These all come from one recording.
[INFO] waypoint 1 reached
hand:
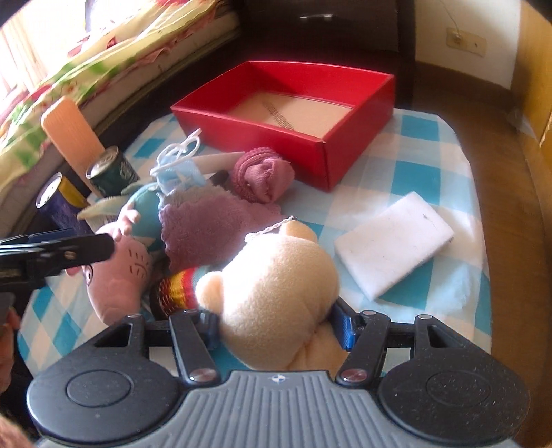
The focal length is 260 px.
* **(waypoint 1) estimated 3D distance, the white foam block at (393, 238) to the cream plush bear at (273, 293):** 14.6 cm.
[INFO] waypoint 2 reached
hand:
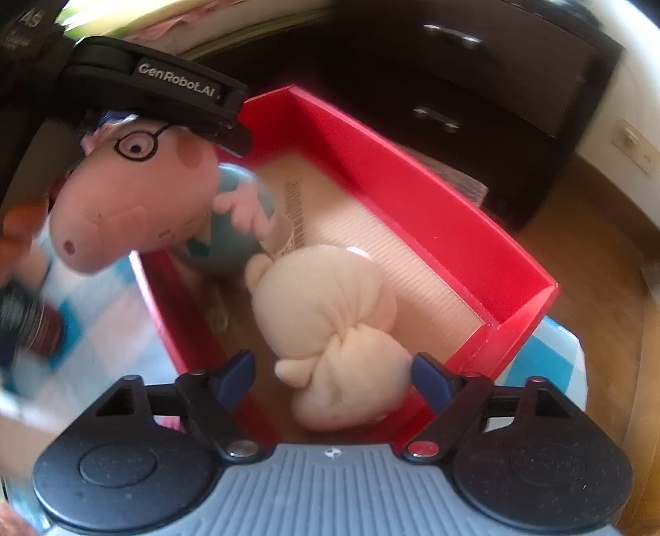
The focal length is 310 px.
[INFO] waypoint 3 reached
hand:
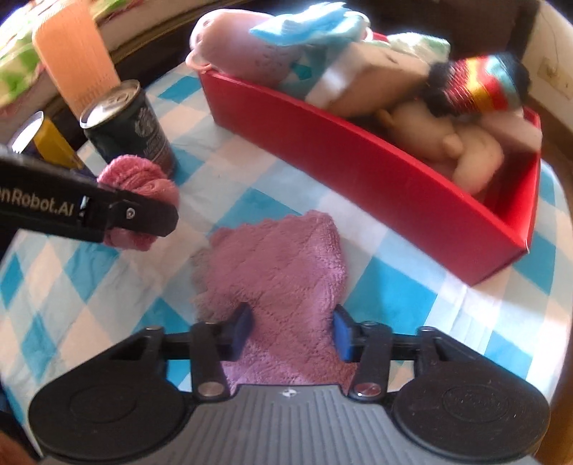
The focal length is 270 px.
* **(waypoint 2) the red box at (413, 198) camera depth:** 21.2 cm.
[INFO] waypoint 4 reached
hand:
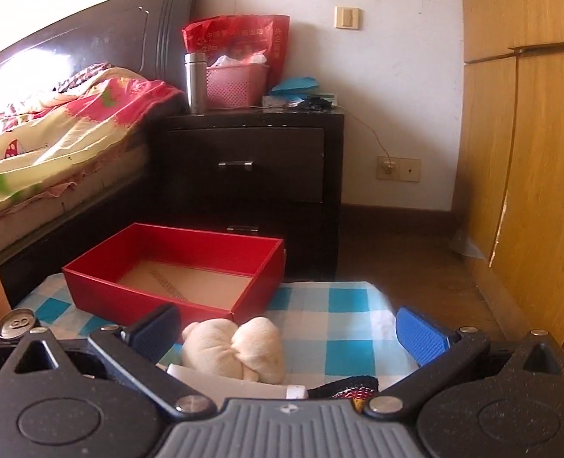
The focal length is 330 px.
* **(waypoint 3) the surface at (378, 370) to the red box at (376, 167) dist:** 12.0 cm.
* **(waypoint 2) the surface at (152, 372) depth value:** 18.5 cm.
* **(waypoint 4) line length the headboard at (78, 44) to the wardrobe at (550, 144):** 167.9 cm.
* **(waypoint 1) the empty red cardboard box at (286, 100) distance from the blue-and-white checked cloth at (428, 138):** 23.9 cm.
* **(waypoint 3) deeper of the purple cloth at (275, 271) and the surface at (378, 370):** The purple cloth at (275, 271).
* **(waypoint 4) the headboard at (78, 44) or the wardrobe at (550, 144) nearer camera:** The wardrobe.
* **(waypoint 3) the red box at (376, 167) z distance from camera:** 14.8 cm.
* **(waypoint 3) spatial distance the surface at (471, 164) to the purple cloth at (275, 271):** 15.4 cm.
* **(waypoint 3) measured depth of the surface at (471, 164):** 14.6 cm.
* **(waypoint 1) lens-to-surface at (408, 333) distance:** 7.9 cm.
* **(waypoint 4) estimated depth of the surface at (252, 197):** 87.8 cm.
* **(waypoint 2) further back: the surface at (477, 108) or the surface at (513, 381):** The surface at (477, 108).
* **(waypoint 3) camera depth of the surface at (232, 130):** 23.8 cm.
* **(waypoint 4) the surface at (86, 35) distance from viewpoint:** 105.3 cm.
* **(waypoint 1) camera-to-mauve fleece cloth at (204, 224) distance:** 20.7 cm.
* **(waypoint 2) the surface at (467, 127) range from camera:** 49.4 cm.
